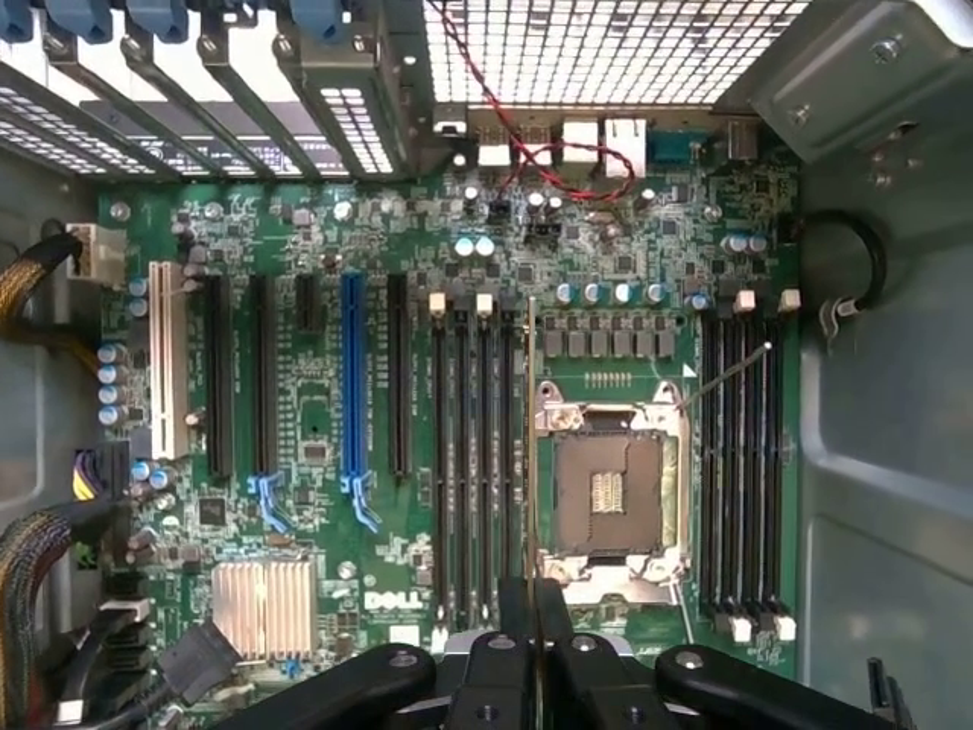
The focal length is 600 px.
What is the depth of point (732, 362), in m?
0.277
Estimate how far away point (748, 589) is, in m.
0.280
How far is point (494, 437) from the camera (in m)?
0.278
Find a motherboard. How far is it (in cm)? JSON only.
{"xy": [350, 417], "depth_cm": 26.7}
